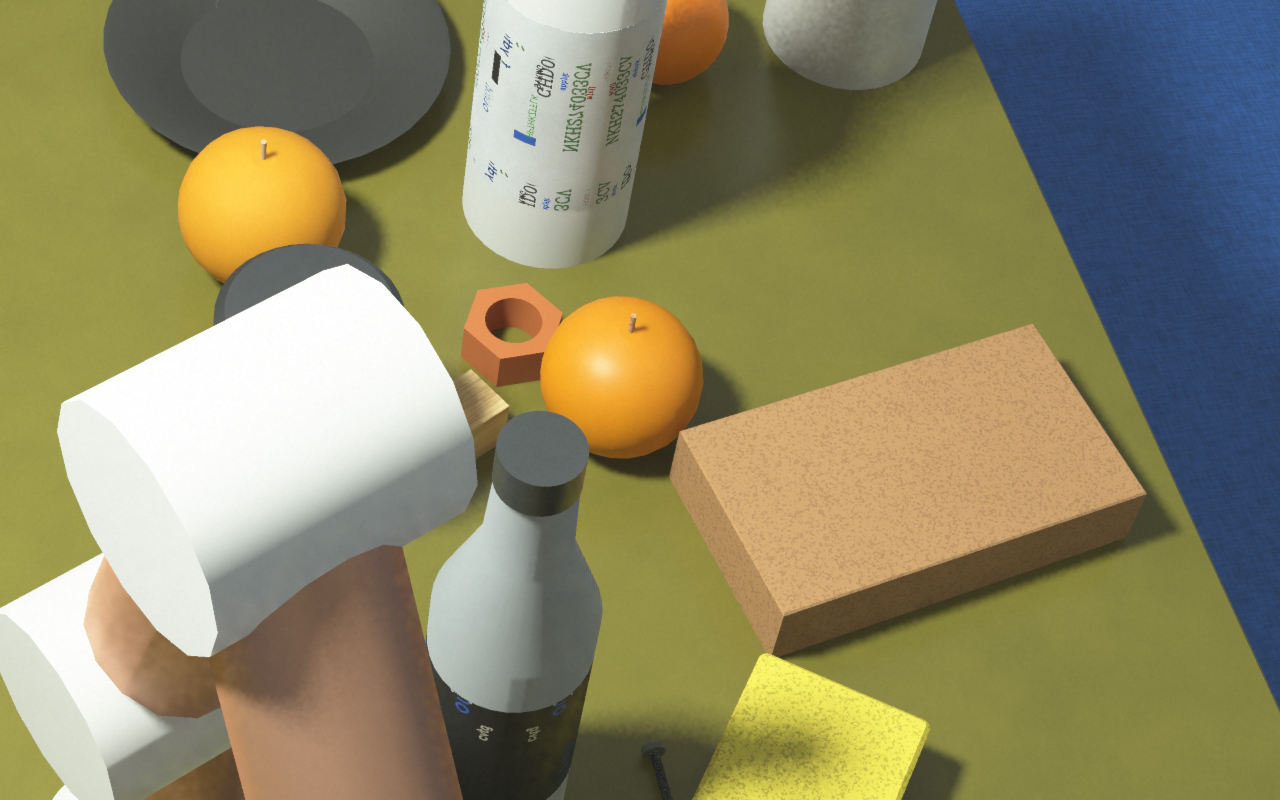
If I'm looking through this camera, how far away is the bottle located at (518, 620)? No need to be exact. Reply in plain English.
The bottle located at (518, 620) sits 0.90 m from the camera.
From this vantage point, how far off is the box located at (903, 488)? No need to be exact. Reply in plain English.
The camera is separated from the box located at (903, 488) by 1.11 m.
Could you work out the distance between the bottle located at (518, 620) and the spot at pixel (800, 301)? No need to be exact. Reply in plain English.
Measured in 3D, the distance from the bottle located at (518, 620) to the spot at pixel (800, 301) is 0.35 m.
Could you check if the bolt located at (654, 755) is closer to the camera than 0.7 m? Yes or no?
No.
